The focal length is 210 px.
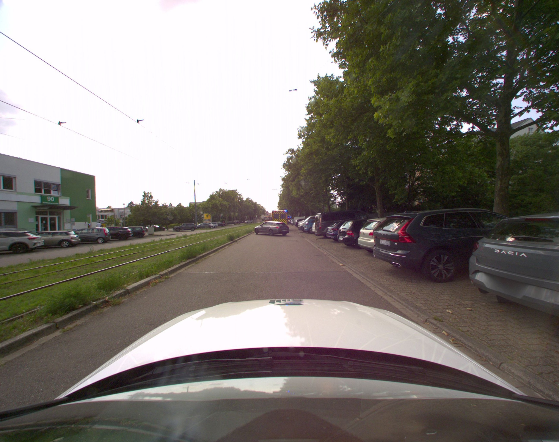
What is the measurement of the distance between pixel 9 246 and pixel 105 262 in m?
12.5

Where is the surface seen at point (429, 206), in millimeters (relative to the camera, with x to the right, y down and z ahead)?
(16828, -1494, 24059)

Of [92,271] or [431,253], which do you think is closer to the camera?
[431,253]

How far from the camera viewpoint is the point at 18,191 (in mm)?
23468

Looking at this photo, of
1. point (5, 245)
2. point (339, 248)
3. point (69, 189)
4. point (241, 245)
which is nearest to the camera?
point (339, 248)

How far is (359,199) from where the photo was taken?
32732mm

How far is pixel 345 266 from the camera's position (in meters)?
6.87

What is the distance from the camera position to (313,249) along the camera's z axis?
425 inches

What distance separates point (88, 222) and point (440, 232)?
43270 mm

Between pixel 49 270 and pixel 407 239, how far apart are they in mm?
11152

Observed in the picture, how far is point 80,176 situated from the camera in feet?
101

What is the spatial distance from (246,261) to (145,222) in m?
40.7

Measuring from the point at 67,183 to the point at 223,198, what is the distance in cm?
4473

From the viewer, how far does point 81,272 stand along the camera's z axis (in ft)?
21.4

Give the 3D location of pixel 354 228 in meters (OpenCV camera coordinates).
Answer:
(3.48, 0.42, 10.23)

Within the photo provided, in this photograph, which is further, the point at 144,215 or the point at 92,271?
the point at 144,215

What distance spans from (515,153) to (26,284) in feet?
130

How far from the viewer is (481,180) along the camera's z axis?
15.8 metres

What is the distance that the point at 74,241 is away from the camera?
58.0 feet

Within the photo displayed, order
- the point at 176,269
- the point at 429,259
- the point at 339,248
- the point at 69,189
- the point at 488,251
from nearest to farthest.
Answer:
the point at 488,251 < the point at 429,259 < the point at 176,269 < the point at 339,248 < the point at 69,189

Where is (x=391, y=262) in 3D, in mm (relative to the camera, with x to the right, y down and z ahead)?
(2694, 1044, 5187)

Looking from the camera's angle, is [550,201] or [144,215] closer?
[550,201]

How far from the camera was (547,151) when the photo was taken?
22.5 m
